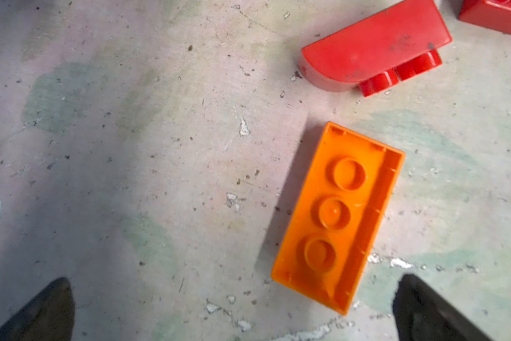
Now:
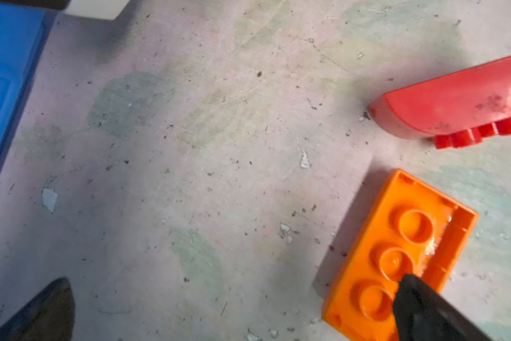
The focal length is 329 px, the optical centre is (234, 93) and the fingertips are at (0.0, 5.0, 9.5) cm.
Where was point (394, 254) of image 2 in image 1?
[333, 204]
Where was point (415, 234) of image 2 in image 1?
[351, 182]
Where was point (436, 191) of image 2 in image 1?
[365, 138]
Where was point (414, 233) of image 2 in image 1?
[349, 181]
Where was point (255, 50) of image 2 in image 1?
[183, 24]
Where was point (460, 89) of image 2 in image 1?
[372, 34]
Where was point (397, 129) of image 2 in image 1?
[324, 83]
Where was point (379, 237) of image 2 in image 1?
[318, 190]
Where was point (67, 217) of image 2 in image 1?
[14, 223]
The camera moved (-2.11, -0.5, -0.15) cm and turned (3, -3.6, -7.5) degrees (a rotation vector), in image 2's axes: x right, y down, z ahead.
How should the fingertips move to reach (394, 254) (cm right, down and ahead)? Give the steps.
Same point in image 1: (333, 204)
Lens distortion: small
With the camera's turn undone = (333, 204) rotated by (-3, 3.6, 7.5) degrees = (341, 240)
Disparity in x = 341 − 394 = -53 px
Pixels from centre = 341 − 234 = 107 px
Depth = (focal length × move right − pixels from centre × move ahead) / disparity = (329 × (-2.11) − 107 × (-0.15)) / (-53) = (-694.19 − (-16.05)) / (-53) = -678.14 / (-53) = 12.8 cm
Right of the camera ≈ 6.3 cm
Down from the camera ≈ 5.8 cm
From the fingertips = (right, down, depth) − fingertips = (6.3, 5.8, 12.8) − (0.0, 5.0, 9.5) = (6.3, 0.8, 3.3) cm
Between the fingers? no
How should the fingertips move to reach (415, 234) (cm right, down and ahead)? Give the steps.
Same point in image 1: (351, 182)
Lens distortion: small
With the camera's turn undone = (351, 182) rotated by (-3, 3.6, 7.5) degrees = (363, 220)
Disparity in x = 363 − 415 = -52 px
Pixels from centre = 363 − 234 = 129 px
Depth = (focal length × move right − pixels from centre × move ahead) / disparity = (329 × (-2.11) − 129 × (-0.15)) / (-52) = (-694.19 − (-19.35)) / (-52) = -674.84 / (-52) = 13.0 cm
Right of the camera ≈ 7.2 cm
Down from the camera ≈ 5.2 cm
From the fingertips = (right, down, depth) − fingertips = (7.2, 5.2, 13.0) − (0.0, 5.0, 9.5) = (7.2, 0.2, 3.5) cm
Between the fingers? no
